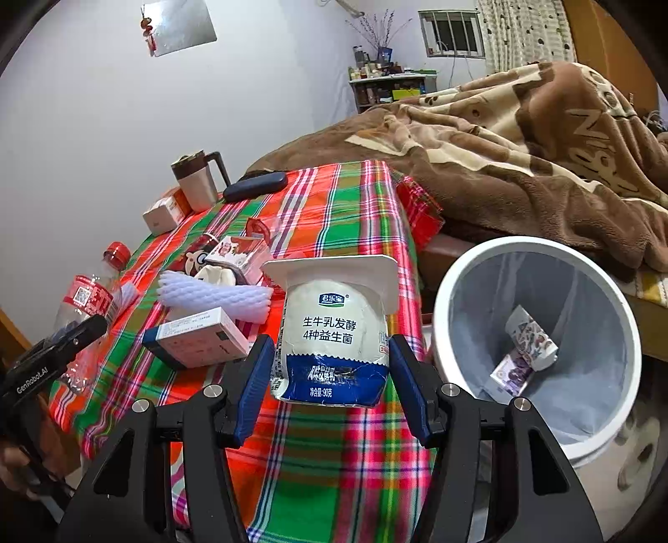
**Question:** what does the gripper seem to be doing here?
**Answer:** it seems to be clearing trash off the table into the bin.

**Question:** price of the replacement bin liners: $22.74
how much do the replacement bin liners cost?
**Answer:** $22.74

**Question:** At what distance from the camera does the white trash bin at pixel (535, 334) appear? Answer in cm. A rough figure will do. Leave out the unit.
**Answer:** 23

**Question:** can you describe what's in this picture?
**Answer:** a black gripper holds a white and blue yogurt cup over a table with a bright plaid cloth and assorted items, next to a white trash bin and a bed with a brown blanket.

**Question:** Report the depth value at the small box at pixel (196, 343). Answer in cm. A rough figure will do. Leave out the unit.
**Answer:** 20

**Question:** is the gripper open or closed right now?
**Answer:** partly open, gripping a cup

